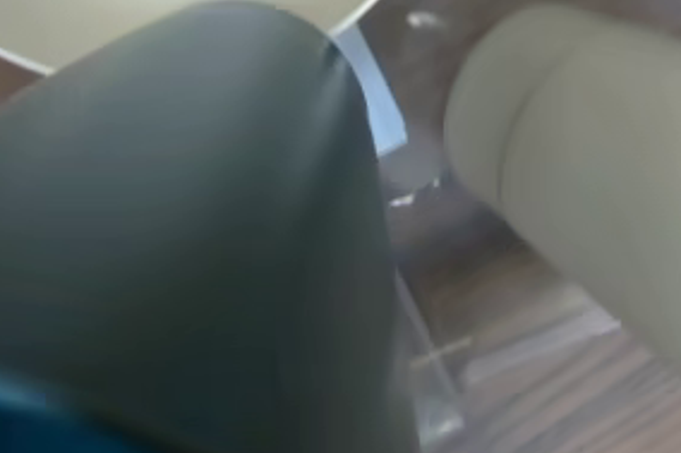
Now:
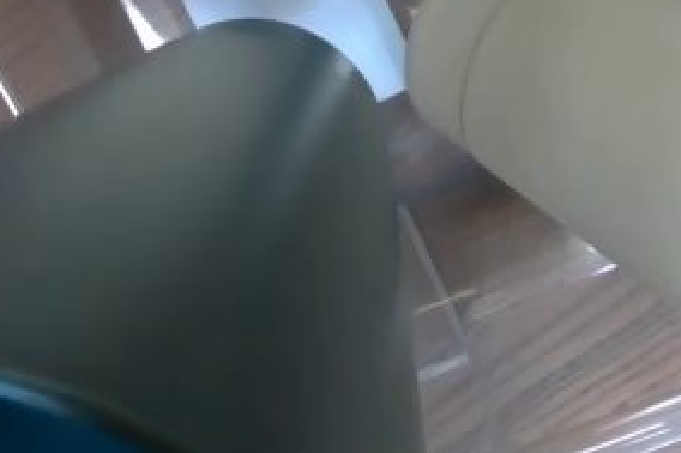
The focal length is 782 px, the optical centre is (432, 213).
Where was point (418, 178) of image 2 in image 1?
[405, 232]
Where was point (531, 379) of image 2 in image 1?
[525, 437]
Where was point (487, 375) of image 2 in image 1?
[480, 433]
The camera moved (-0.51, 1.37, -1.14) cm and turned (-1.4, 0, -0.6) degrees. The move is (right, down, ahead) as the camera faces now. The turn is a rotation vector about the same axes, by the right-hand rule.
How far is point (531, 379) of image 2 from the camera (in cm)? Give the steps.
Match in image 1: (525, 437)
Lens distortion: small
Without the rotation = (525, 437) rotated by (1.4, 0, 0.6) degrees = (522, 417)
Shift in y = 417 - 379 = 38 px
Pixels from centre = 417 - 213 = 204 px
Depth = (focal length * move down - pixels from centre * move ahead) / shift = (782 * 1.37 - 204 * (-1.14)) / 38 = (1071.34 - (-232.56)) / 38 = 1303.9 / 38 = 34.3 cm
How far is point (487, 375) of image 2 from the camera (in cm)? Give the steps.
Match in image 1: (480, 433)
Lens distortion: small
Without the rotation = (480, 433) rotated by (1.4, 0, 0.6) degrees = (477, 413)
Shift in y = 413 - 375 = 38 px
Pixels from centre = 413 - 213 = 200 px
Depth = (focal length * move down - pixels from centre * move ahead) / shift = (782 * 1.37 - 200 * (-1.14)) / 38 = (1071.34 - (-228)) / 38 = 1299.34 / 38 = 34.2 cm
